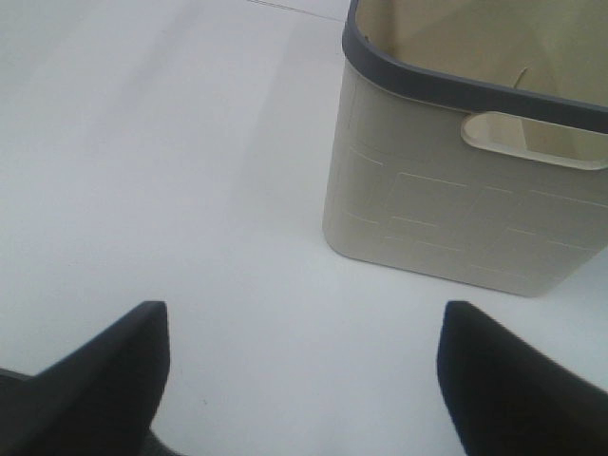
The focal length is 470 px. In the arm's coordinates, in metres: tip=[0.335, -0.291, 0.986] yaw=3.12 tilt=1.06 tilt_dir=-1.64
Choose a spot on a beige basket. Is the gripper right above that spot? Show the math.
Beige basket: at (427, 208)
Where the gripper would land: below the picture
Gap right in the picture ~ 0.113 m
Gap up in the picture ~ 0.177 m
Picture right, in the arm's axes = (cos(yaw), sin(yaw)) = (cos(3.12), sin(3.12)) = (-1.000, 0.022)
Picture up, in the arm's axes = (-sin(yaw), cos(yaw)) = (-0.022, -1.000)
Move = gap right * picture right + gap up * picture up = 0.113 * (-1.000, 0.022) + 0.177 * (-0.022, -1.000) = (-0.117, -0.175) m
Target = tip + move = (0.335, -0.291) + (-0.117, -0.175) = (0.218, -0.466) m
Distance to move = sqrt((-0.117)**2 + (-0.175)**2) = 0.211 m
Lined up (within 0.02 m)? 0.211 >= 0.02, so no
